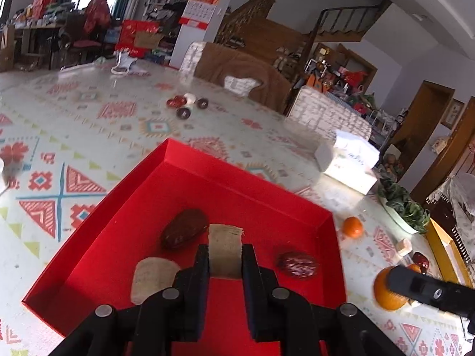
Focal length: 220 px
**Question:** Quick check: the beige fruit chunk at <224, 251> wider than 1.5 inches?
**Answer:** No.

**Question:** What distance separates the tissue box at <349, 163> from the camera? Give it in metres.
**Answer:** Estimated at 0.415 metres.

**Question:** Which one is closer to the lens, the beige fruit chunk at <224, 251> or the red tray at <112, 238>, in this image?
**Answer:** The beige fruit chunk is nearer.

